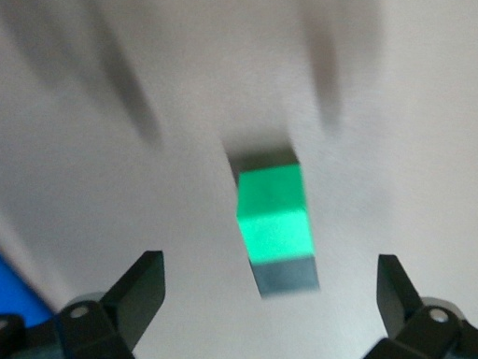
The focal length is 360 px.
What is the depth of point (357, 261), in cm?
23.1
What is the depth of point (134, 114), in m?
0.166
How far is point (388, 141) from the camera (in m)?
0.181
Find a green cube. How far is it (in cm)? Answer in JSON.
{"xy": [274, 222], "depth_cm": 15.6}
